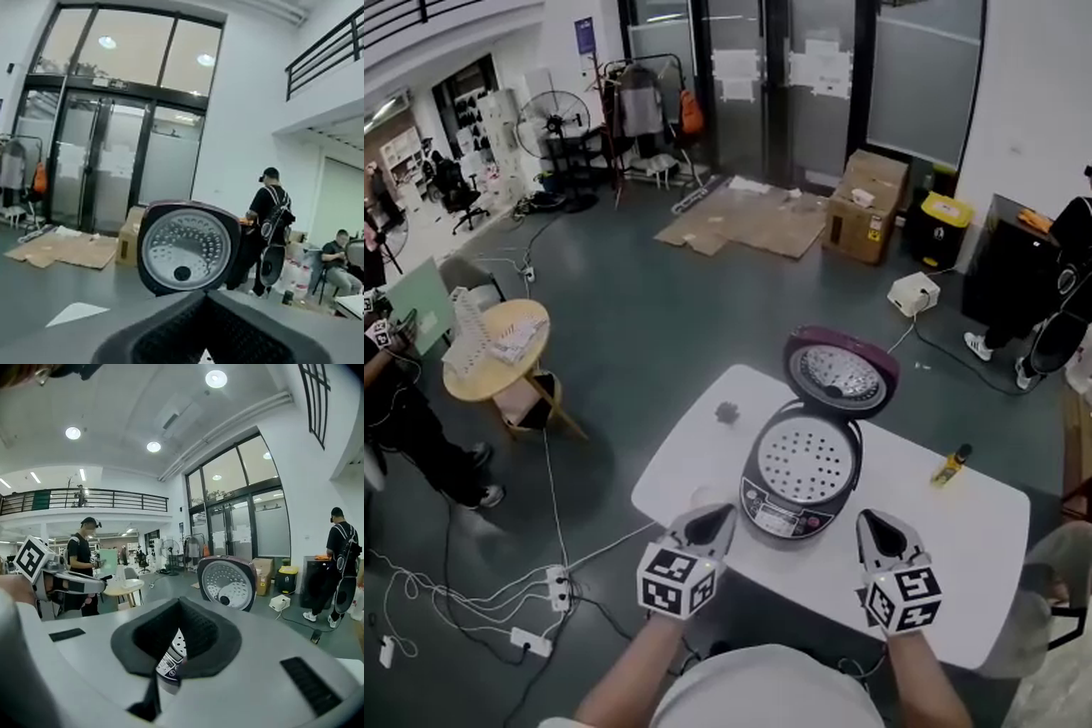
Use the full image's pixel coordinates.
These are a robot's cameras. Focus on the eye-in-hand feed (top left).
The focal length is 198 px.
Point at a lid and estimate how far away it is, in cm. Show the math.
Location: (186, 248)
Endpoints: (136, 248), (237, 248)
Size in pixels = 237 - 136 = 101 px
Physical size: about 26.3 cm
Distance from the camera = focal length * physical size / size in pixels = 198 * 26.3 / 101 = 51.6 cm
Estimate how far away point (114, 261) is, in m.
2.47
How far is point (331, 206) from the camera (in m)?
3.71
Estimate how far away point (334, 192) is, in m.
3.71
